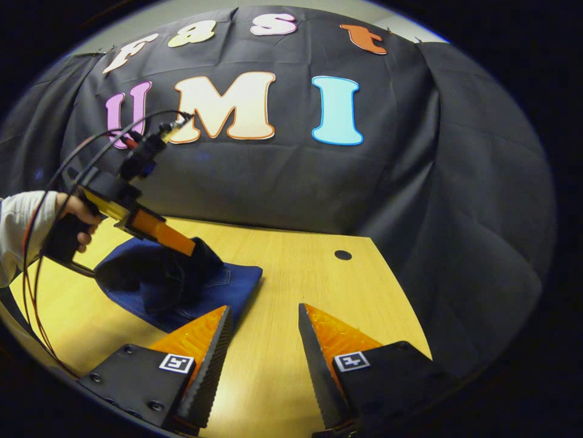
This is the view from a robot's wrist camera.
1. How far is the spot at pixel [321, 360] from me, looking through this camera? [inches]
It's roughly 2.9 inches from the lens.
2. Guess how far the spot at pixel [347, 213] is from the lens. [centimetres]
Roughly 66.3 centimetres from the viewpoint.
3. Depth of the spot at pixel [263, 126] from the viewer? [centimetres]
54.5 centimetres or so.
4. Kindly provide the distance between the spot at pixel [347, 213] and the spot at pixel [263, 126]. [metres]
It comes to 0.427 metres.
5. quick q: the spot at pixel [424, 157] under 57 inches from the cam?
Yes
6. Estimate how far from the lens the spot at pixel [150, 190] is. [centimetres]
Close to 62.3 centimetres.
